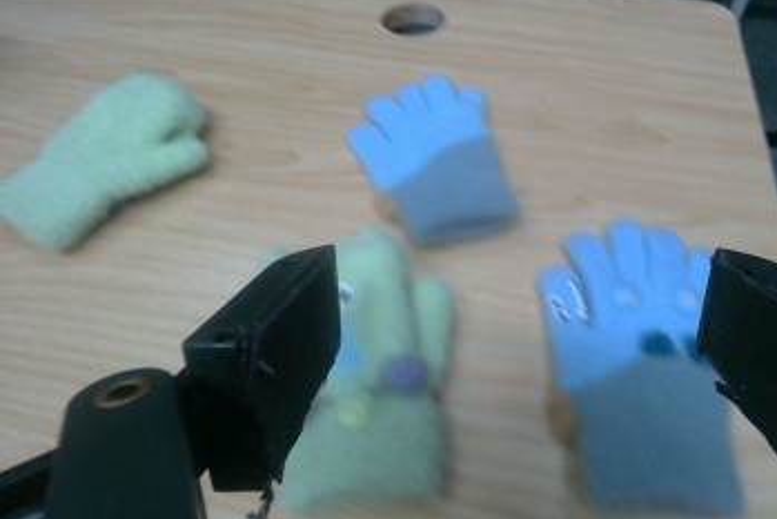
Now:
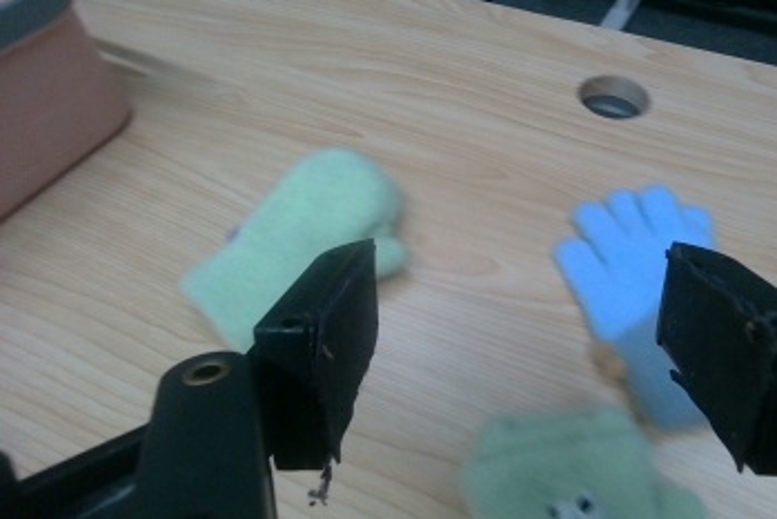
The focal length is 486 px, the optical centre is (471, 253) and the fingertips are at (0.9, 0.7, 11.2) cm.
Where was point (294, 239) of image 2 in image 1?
[95, 149]
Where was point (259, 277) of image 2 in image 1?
[61, 181]
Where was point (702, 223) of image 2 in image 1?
[474, 100]
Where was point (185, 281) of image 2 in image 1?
out of view
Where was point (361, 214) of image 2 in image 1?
[161, 121]
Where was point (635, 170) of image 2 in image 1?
[427, 71]
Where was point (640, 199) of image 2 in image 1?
[422, 88]
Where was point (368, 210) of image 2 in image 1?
[167, 117]
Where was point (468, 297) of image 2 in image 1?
[270, 181]
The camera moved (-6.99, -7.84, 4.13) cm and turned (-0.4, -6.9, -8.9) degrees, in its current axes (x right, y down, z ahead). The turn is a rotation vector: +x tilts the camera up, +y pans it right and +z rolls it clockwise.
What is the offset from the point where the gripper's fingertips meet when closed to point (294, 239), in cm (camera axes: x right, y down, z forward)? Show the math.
Match in image 1: (95, 149)
Lens distortion: small
Without the rotation = (95, 149) rotated by (0.4, 6.9, 8.9) degrees = (199, 105)
Shift in y = 105 - 239 = -134 px
Pixels from centre = 105 - 253 = -148 px
Depth = (focal length * move down - pixels from centre * move ahead) / shift = (486 * (-7.84) - (-148) * 4.13) / (-134) = (-3810.24 - (-611.24)) / (-134) = -3199 / (-134) = 23.9 cm
Right of the camera = (x - centre x) * depth / focal length = (294 - 471) * 23.9 / 486 = -8.7 cm
Down from the camera = (y - centre y) * depth / focal length = (239 - 253) * 23.9 / 486 = -0.7 cm
Offset = (right, down, depth) - fingertips = (-8.7, -0.7, 23.9) - (0.9, 0.7, 11.2) = (-9.6, -1.4, 12.7) cm
Between the fingers? no
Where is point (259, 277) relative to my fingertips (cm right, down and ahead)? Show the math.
Match in image 1: (61, 181)
Lens distortion: small
Without the rotation = (61, 181) rotated by (0.4, 6.9, 8.9) degrees = (166, 131)
Shift in y = 131 - 277 = -146 px
Pixels from centre = 131 - 253 = -122 px
Depth = (focal length * move down - pixels from centre * move ahead) / shift = (486 * (-7.84) - (-122) * 4.13) / (-146) = (-3810.24 - (-503.86)) / (-146) = -3306.38 / (-146) = 22.6 cm
Right of the camera = (x - centre x) * depth / focal length = (259 - 471) * 22.6 / 486 = -9.9 cm
Down from the camera = (y - centre y) * depth / focal length = (277 - 253) * 22.6 / 486 = 1.1 cm
Offset = (right, down, depth) - fingertips = (-9.9, 1.1, 22.6) - (0.9, 0.7, 11.2) = (-10.8, 0.4, 11.4) cm
Between the fingers? no
